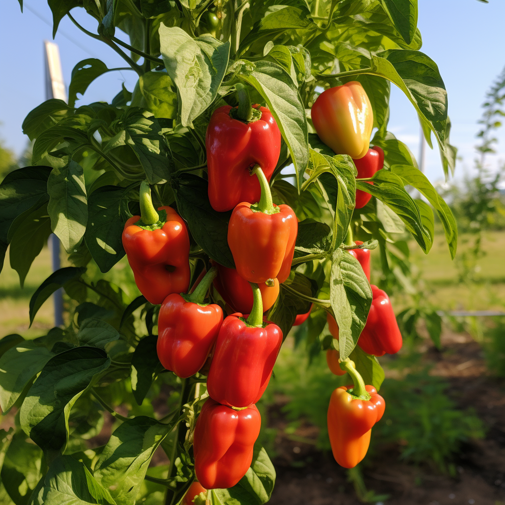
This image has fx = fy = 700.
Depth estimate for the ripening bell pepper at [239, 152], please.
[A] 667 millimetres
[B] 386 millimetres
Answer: A
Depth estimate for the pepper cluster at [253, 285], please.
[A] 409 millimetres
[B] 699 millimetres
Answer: B
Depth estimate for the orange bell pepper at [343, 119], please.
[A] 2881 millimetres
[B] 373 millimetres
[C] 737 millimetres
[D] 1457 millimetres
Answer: C
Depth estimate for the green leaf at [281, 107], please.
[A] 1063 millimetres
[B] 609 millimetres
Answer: B
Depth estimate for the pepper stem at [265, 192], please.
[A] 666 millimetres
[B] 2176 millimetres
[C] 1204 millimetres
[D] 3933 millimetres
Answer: A
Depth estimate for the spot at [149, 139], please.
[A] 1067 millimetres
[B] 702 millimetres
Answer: B
